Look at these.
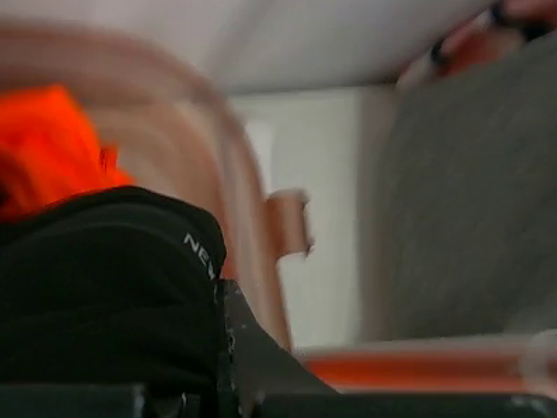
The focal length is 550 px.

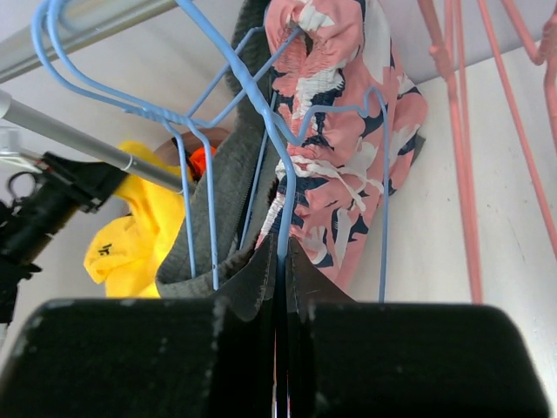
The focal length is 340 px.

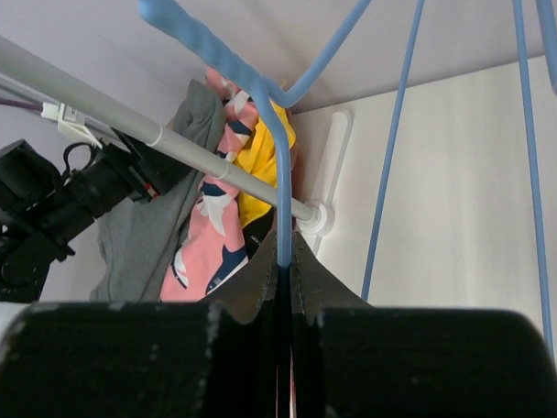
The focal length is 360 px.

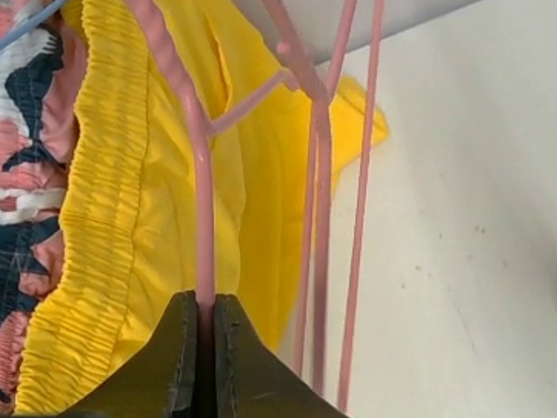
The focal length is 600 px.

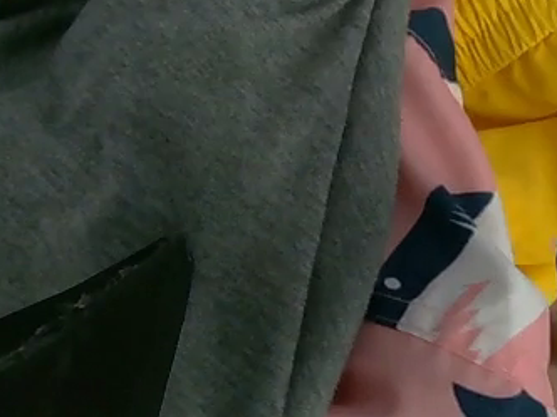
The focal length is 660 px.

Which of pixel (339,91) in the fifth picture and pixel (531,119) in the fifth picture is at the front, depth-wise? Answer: Pixel (339,91) in the fifth picture
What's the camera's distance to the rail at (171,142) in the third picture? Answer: 31 cm
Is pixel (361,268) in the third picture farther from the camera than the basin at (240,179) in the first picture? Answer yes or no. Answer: Yes
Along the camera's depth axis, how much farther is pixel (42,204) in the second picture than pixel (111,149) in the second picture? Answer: 8 cm
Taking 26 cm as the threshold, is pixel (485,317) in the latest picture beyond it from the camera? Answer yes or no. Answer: No
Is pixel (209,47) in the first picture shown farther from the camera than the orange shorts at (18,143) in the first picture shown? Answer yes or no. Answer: Yes
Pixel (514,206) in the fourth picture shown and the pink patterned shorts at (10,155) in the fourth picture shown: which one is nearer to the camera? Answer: The pink patterned shorts at (10,155) in the fourth picture shown
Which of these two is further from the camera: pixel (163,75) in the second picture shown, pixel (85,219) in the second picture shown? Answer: Pixel (85,219) in the second picture shown
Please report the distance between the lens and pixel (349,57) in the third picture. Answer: 51 cm
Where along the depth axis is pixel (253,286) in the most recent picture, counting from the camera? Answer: 14 cm
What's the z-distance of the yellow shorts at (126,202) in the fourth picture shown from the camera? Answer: 29 cm
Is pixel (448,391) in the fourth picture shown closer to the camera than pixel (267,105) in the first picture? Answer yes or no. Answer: No
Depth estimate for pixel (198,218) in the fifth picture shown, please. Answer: 14 cm
